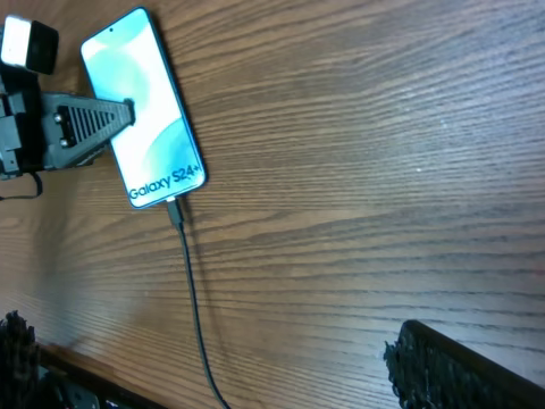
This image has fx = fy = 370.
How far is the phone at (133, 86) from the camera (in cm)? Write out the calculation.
True size: about 15.6 cm
Edges: (112, 23), (170, 196)
Apparent size = sqrt((170 - 112)^2 + (196 - 23)^2) = 182 px
Distance = focal length * true size / apparent size = 370 * 15.6 / 182 = 31.7 cm
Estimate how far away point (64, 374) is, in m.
0.47
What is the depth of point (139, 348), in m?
0.40
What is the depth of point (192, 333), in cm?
34.1
